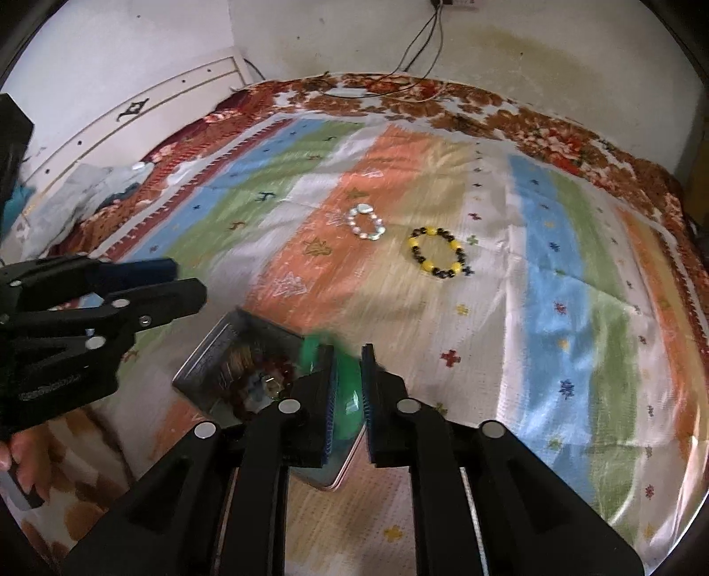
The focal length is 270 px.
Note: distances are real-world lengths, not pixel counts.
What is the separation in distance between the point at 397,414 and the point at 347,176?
44.8 cm

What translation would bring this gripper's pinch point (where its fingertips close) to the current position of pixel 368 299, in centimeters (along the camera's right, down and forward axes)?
(1.5, -2.7, 16.3)

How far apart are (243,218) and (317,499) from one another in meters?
0.38

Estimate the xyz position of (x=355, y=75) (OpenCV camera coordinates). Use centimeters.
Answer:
(0.7, -84.3, 82.5)

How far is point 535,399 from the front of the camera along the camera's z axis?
208 mm

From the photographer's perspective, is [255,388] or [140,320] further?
[255,388]

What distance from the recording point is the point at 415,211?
0.38 m

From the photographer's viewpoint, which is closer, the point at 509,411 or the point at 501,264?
the point at 509,411

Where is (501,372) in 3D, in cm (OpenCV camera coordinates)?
(14.3, 8.0, 22.9)

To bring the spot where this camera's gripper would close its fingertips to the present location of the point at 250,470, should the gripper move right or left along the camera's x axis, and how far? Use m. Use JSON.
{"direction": "left", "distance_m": 0.026}

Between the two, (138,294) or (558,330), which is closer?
(138,294)

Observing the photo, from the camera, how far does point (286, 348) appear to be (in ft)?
0.73

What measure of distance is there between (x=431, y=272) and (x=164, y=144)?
3.026 feet

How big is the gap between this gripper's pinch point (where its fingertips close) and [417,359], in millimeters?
136

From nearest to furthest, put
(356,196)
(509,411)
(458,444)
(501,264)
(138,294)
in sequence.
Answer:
(458,444), (138,294), (509,411), (501,264), (356,196)

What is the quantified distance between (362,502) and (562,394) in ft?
0.73

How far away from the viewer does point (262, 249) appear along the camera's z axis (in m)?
0.34

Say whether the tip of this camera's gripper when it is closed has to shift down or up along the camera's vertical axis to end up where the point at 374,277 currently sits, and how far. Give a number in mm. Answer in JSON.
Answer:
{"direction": "up", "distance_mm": 51}

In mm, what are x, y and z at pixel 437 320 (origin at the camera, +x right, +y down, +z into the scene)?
(87, 31, 274)

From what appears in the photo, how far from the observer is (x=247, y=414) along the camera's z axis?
21.5 cm

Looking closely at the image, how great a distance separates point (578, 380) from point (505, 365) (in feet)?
0.35

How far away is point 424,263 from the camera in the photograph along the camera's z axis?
1.037 ft

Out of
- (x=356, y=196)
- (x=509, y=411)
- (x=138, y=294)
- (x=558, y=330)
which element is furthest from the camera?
(x=356, y=196)

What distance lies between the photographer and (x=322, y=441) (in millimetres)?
68

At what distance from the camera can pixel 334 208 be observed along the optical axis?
1.307 ft

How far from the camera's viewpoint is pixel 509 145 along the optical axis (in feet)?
1.85

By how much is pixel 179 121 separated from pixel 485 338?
115.9cm
